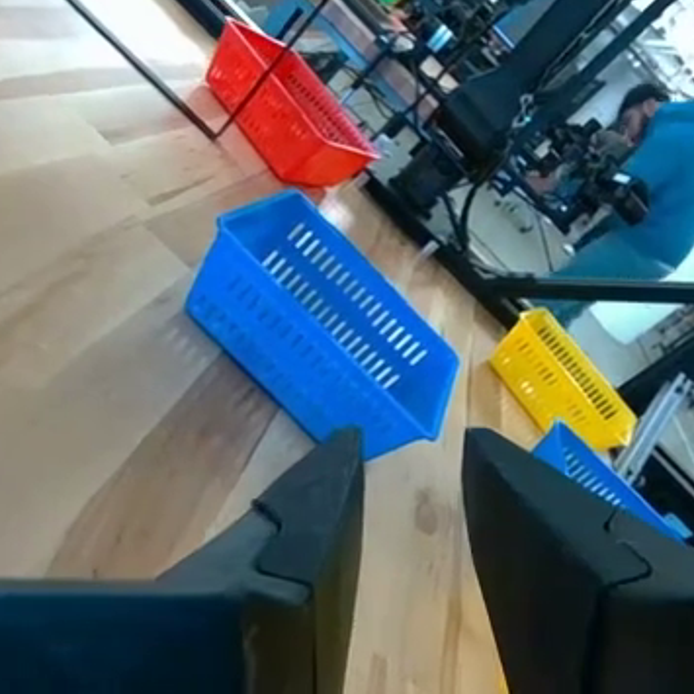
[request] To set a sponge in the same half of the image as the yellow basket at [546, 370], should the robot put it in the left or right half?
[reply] right
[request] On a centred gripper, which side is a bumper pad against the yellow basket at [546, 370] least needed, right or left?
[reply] left
